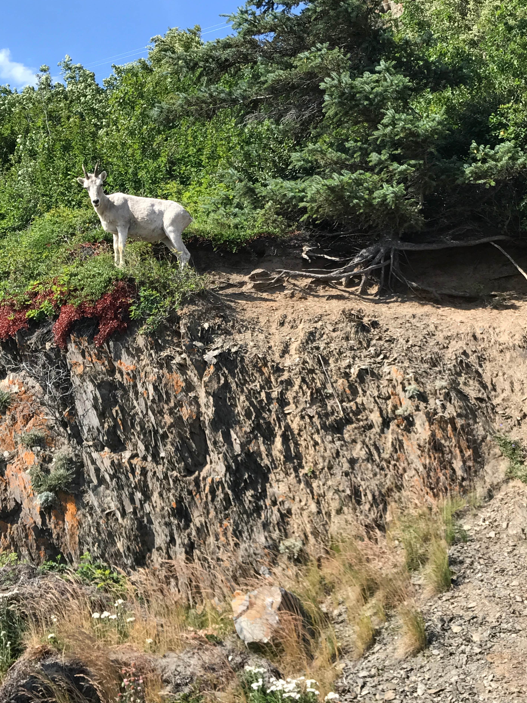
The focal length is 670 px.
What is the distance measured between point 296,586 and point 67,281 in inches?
244

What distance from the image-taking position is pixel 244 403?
34.4ft

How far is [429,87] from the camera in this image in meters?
13.6

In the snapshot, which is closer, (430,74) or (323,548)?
(323,548)

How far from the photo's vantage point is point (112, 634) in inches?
340

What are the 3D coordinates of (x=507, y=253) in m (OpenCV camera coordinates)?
(4.80, -1.92, 13.25)

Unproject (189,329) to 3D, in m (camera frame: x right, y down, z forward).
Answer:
(-1.18, -0.36, 10.79)

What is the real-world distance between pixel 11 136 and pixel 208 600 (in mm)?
17166

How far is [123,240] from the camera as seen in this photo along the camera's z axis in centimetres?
1121

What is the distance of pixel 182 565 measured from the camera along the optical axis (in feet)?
31.7

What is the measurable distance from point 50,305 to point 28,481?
2.92m

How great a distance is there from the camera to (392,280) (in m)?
13.0

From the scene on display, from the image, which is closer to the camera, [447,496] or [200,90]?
[447,496]

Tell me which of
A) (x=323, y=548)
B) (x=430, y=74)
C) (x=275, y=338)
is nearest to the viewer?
(x=323, y=548)

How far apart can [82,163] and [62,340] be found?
278 inches

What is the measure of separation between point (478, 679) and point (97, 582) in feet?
17.8

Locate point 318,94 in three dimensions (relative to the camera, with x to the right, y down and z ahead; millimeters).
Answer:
(1099, -5173, 13554)

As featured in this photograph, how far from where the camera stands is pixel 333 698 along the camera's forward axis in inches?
283

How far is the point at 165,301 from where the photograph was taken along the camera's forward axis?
428 inches

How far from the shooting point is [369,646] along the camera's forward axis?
313 inches

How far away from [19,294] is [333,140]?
6598mm

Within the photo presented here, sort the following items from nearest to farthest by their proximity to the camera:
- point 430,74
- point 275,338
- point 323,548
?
point 323,548 < point 275,338 < point 430,74

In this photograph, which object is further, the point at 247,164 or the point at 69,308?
the point at 247,164
